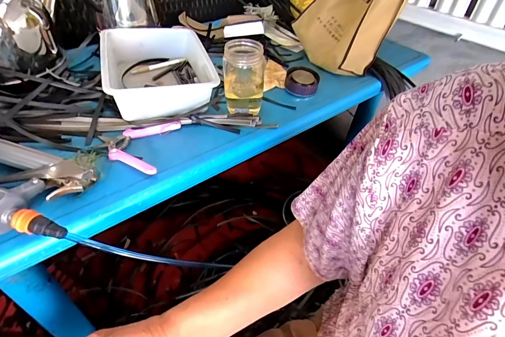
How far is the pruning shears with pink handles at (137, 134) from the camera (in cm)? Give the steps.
Edges: (176, 121), (147, 175)
Real size ≈ 10.5 cm
Size in pixels = √((176 - 147)² + (175 - 121)²) = 61 px
Focal length ≈ 310 px
Depth = focal length × real size / size in pixels = 310 × 10.5 / 61 = 53.4 cm
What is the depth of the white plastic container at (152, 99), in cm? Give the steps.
Edges: (101, 78), (220, 78)
Real size ≈ 25.5 cm
Size in pixels = 220 - 101 = 119 px
Depth = focal length × real size / size in pixels = 310 × 25.5 / 119 = 66.4 cm
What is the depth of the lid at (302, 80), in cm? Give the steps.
Edges: (284, 82), (319, 82)
Real size ≈ 8.0 cm
Size in pixels = 319 - 284 = 35 px
Depth = focal length × real size / size in pixels = 310 × 8.0 / 35 = 70.9 cm
